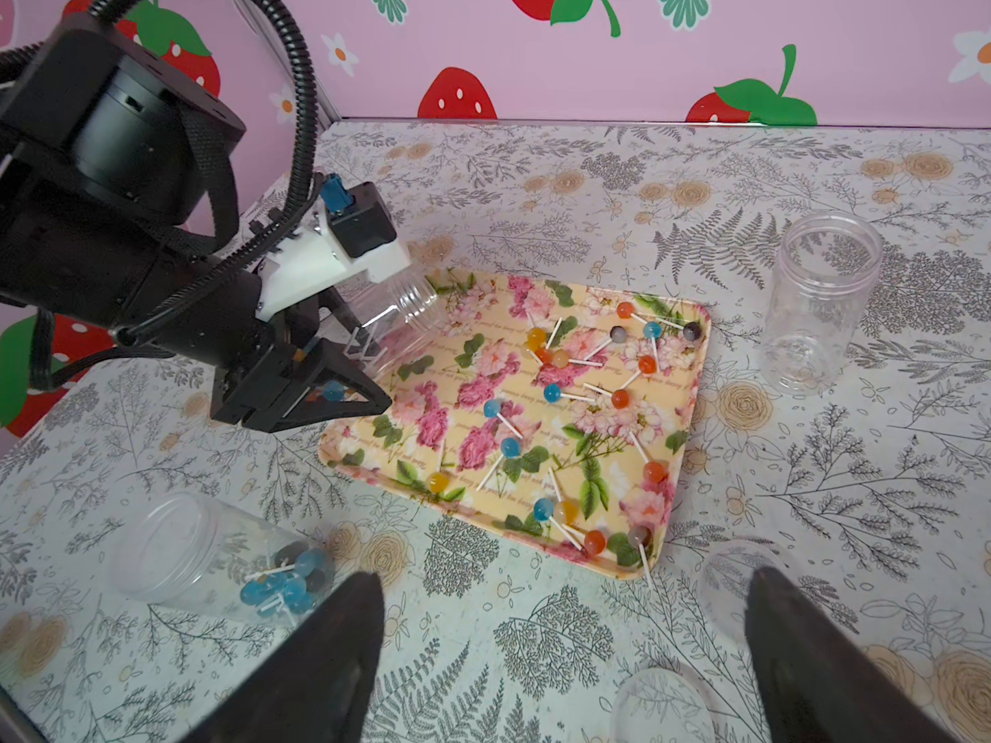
Moving the grey fern-print table cover at (986, 498) horizontally to reach the yellow flowered tray at (480, 365): right or left? -> Left.
The grey fern-print table cover at (986, 498) is the goal: which vertical direction on screen gets the yellow flowered tray at (480, 365) there? -> Down.
Would the gripper's fingertips stop short of the grey fern-print table cover at (986, 498) on a forward move of 7.9 centimeters? Reply YES or NO. -> YES.
Would a robot that picked up the yellow flowered tray at (480, 365) and carried it to the grey fern-print table cover at (986, 498) need to move it farther from the camera or closer to the camera? -> Closer.
